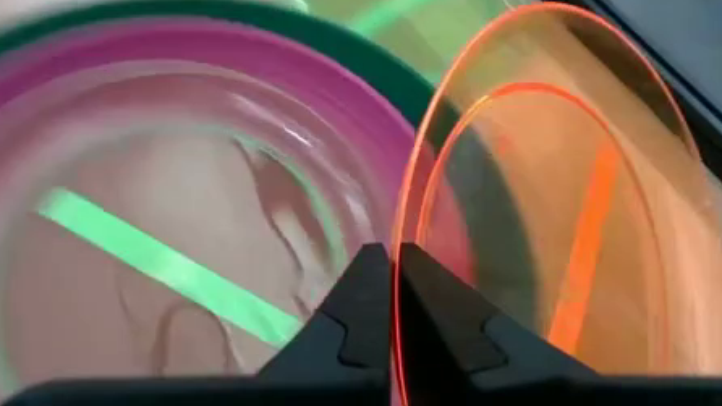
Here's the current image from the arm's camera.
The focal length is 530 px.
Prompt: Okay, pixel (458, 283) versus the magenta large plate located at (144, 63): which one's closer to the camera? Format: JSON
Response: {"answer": "pixel (458, 283)"}

